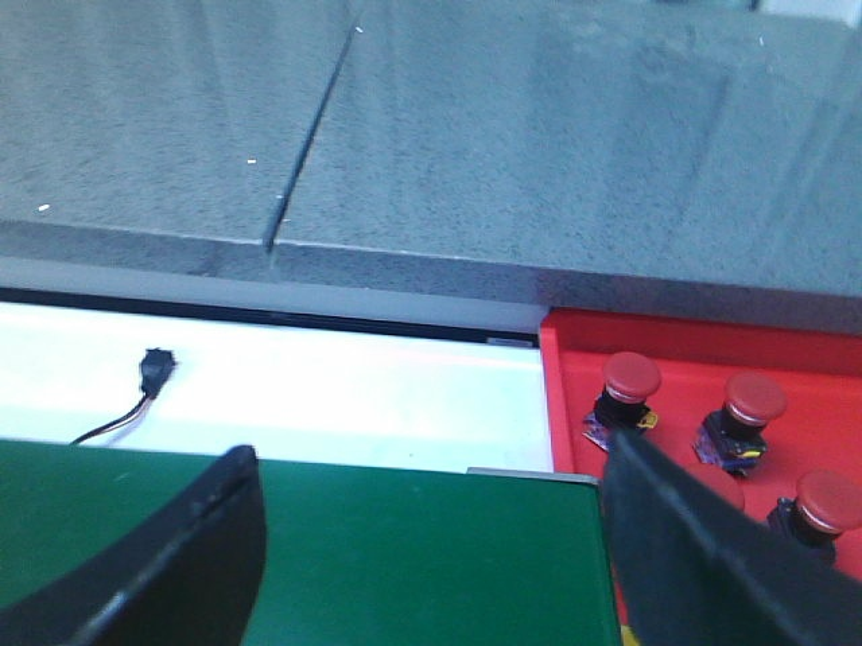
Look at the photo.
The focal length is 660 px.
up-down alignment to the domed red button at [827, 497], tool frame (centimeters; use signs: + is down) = 16.2
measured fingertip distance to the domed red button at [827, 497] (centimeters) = 35.2
